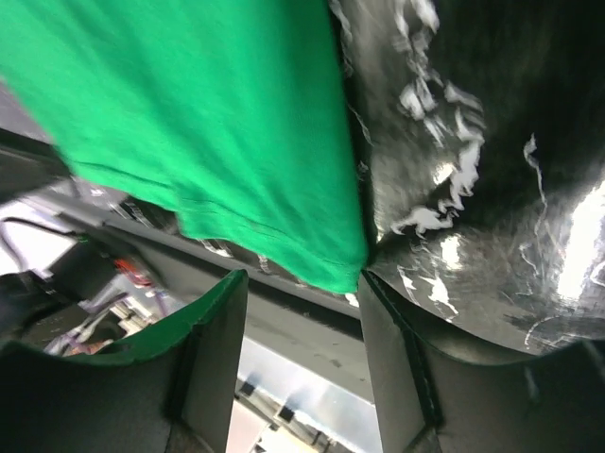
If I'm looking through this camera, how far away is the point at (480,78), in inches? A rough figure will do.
Roughly 3 in.
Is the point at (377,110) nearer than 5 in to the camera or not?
yes
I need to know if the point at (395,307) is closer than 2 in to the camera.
no
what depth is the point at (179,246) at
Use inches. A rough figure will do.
The depth is 12 in.
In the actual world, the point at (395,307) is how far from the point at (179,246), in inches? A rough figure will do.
Somewhere around 10 in.
